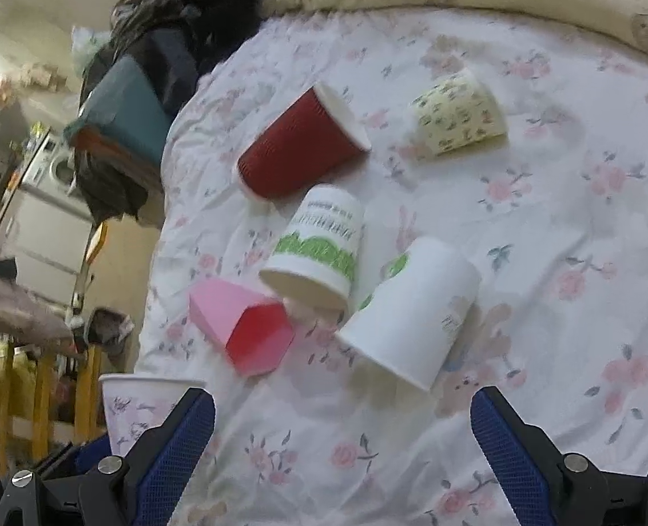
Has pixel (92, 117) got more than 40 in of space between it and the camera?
no
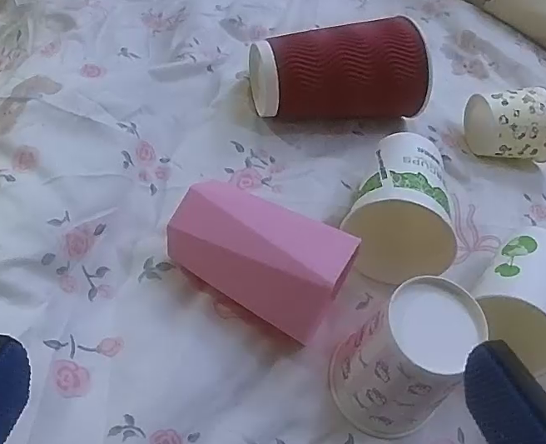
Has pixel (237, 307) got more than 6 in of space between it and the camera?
yes
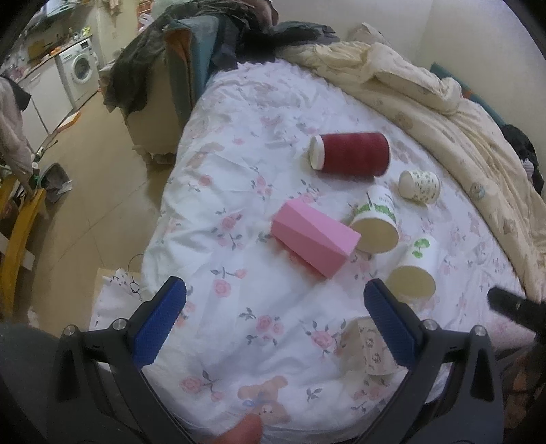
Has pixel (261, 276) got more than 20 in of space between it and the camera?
no
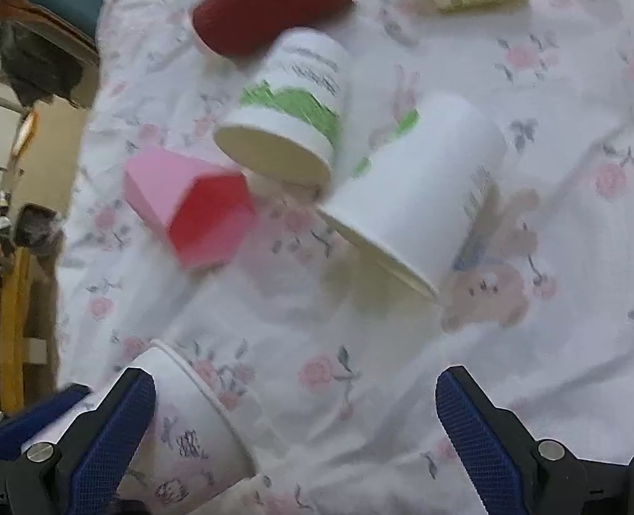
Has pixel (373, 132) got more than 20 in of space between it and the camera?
no
